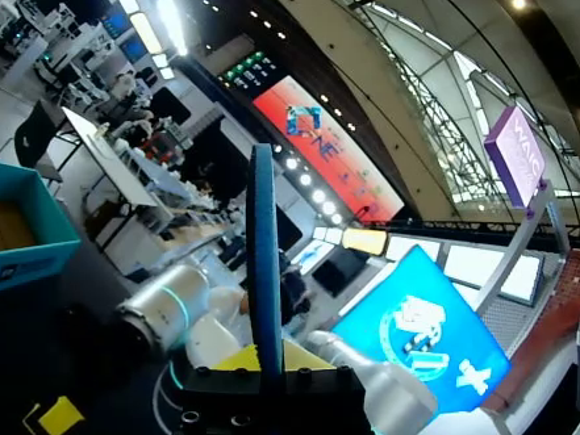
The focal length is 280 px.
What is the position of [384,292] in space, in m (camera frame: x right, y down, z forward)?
(0.474, 0.366, 1.293)

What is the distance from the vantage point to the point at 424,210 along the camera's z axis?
19.342ft

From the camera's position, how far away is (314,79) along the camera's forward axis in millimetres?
6123

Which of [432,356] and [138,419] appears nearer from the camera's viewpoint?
[138,419]

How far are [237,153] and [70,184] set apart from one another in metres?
4.228

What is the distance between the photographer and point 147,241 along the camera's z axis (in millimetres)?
2243

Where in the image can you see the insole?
(265, 268)

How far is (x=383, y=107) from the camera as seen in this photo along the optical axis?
539.2cm

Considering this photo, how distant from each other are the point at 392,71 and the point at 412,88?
58.3 cm

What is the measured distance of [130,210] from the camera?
216.6cm

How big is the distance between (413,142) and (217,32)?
17.842 ft

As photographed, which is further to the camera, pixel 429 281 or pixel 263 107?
pixel 263 107

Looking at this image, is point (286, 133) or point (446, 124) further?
point (286, 133)

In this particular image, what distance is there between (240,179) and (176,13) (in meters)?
4.513

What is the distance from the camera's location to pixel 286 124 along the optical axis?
625.6 cm

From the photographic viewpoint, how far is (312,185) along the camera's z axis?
659.0 cm

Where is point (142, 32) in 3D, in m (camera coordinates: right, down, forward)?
(-3.322, -4.389, 4.729)

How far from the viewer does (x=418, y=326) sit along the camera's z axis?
122.9 cm
